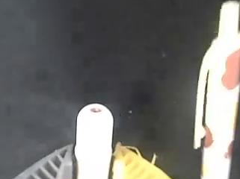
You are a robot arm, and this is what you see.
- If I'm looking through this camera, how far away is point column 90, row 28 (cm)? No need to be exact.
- Depth: 13 cm.
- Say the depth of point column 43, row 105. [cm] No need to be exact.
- Around 15 cm.
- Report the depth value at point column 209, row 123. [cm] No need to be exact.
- The camera is 15 cm from point column 209, row 123.
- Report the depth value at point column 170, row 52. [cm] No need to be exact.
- Around 14 cm.
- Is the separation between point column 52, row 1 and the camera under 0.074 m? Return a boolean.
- false
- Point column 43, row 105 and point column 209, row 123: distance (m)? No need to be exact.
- Just about 0.07 m.
